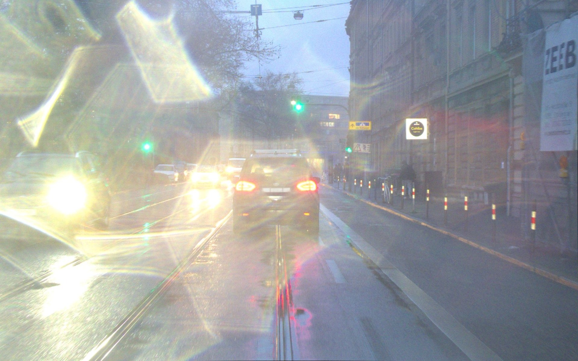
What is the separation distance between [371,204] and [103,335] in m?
53.3

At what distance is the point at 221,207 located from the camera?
20.9 metres

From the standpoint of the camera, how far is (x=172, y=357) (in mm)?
8006

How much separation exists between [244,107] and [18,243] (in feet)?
34.2

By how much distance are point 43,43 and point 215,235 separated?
22.2 m

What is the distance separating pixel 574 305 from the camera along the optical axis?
13128 mm

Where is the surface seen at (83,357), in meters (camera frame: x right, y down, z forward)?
(-1.58, 1.39, 8.02)

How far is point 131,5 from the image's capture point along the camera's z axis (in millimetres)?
40865

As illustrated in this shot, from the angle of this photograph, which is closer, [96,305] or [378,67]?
[96,305]

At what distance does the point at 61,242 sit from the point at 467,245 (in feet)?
25.4

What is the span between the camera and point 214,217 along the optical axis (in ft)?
68.6

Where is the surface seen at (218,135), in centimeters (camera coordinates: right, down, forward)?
(-188, -112, 2834)

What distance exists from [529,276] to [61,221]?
9544 millimetres

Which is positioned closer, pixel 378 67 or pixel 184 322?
pixel 184 322

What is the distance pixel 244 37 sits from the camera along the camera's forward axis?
28.3 m

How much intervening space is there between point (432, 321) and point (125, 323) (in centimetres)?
293

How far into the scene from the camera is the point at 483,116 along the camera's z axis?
36.3m

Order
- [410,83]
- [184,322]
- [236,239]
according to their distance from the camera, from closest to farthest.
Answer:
[184,322] → [236,239] → [410,83]

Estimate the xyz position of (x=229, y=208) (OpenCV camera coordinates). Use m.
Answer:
(-1.16, 0.64, 20.92)

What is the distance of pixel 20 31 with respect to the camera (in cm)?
3732

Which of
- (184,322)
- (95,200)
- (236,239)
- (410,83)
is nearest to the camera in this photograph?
(184,322)

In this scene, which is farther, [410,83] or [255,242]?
[410,83]

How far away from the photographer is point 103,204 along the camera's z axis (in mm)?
19498
